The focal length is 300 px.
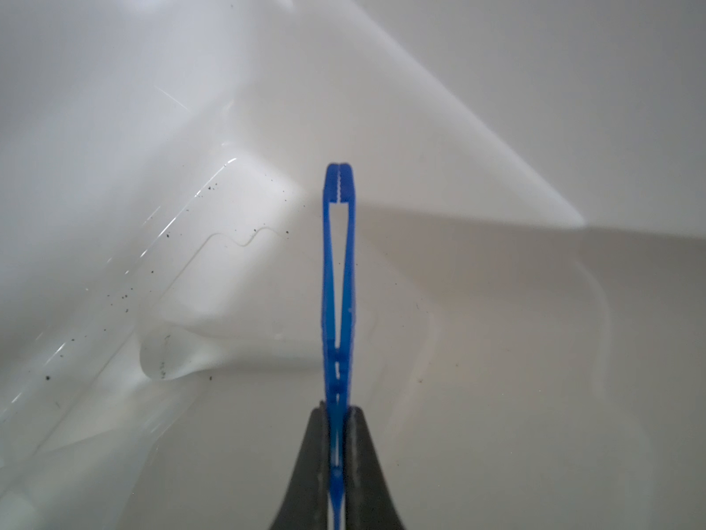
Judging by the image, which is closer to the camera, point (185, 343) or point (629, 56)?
point (629, 56)

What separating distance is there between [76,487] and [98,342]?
0.207 ft

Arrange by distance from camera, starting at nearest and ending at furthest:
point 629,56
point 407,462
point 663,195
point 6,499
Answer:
point 629,56 < point 663,195 < point 6,499 < point 407,462

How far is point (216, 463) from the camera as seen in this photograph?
0.16 metres

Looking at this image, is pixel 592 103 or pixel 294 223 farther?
pixel 294 223

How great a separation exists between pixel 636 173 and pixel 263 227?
174mm

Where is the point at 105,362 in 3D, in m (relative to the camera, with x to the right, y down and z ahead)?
(-0.129, 0.047, 0.150)

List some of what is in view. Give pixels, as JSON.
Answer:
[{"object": "dark blue plastic tweezers", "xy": [339, 275]}]

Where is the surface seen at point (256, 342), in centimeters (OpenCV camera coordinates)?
(-5.9, 4.3, 17.7)

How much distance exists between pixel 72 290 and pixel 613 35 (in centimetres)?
23.8

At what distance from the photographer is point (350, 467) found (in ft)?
0.23

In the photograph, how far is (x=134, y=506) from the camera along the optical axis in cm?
14.6

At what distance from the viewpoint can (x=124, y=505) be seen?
145 mm

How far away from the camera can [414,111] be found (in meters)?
0.12

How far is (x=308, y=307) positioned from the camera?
191 millimetres

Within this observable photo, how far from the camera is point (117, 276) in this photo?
0.514 feet

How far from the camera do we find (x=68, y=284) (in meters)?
0.15
